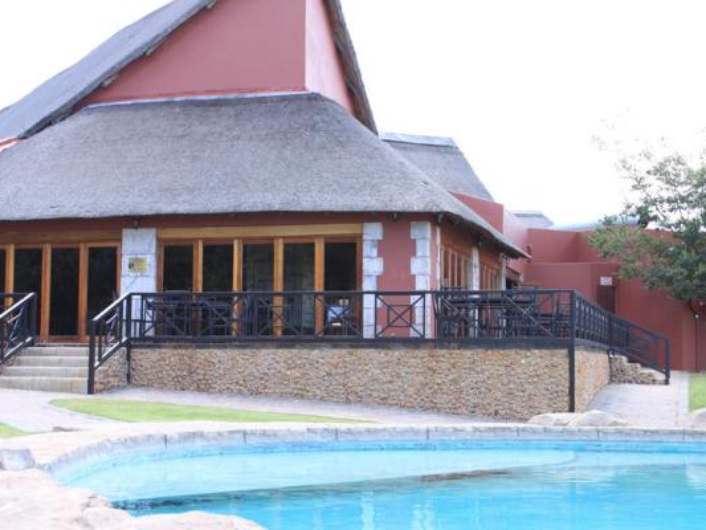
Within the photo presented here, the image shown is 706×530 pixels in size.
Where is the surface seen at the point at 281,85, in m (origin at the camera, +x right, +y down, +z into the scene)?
(-1.44, -3.60, 21.62)

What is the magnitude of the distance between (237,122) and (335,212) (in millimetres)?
3951

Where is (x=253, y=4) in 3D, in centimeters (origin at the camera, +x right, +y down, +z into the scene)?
(-202, -528, 2188)

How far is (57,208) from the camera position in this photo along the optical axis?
18.7 meters

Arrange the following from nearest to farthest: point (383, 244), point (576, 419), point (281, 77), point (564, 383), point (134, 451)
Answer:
point (134, 451) → point (576, 419) → point (564, 383) → point (383, 244) → point (281, 77)

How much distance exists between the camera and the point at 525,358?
15.0 metres

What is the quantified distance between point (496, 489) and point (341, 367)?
6.94m

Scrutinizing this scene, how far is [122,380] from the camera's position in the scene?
54.7 ft

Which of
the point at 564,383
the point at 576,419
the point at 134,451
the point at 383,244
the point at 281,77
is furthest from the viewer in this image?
the point at 281,77

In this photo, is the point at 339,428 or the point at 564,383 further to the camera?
the point at 564,383

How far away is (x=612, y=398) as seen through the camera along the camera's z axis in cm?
1745

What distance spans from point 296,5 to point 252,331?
295 inches

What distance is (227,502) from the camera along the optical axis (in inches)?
324

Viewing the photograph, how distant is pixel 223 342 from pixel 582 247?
16.0 metres

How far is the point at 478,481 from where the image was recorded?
9.39 meters

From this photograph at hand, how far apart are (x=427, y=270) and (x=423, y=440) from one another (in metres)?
6.89

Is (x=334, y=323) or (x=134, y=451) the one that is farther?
(x=334, y=323)

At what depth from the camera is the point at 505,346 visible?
15055mm

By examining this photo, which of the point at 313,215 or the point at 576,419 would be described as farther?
the point at 313,215

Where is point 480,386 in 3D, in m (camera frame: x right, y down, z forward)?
(1.79, 1.71, 15.15)

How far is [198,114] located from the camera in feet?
69.6

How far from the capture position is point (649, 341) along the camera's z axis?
23.2 meters

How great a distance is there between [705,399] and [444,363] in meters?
5.06
